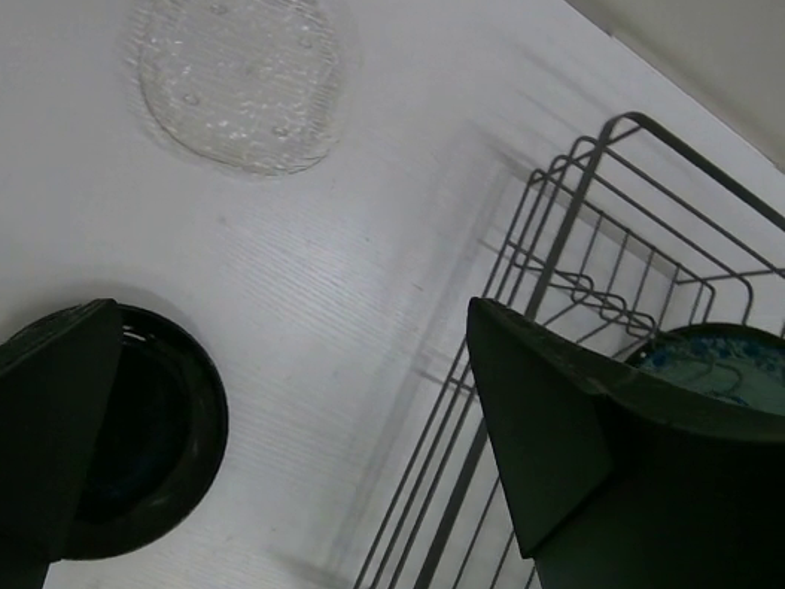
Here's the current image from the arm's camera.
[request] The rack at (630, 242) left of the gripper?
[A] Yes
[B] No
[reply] [B]
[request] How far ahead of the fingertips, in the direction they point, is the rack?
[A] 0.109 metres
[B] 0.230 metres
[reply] [B]
